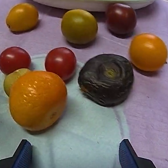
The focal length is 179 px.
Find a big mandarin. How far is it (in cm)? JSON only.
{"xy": [37, 100], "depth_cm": 10.7}
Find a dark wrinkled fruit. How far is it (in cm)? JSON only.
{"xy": [105, 80], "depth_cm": 13.5}
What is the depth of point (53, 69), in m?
0.149
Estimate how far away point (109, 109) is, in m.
0.143
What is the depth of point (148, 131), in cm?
13.0
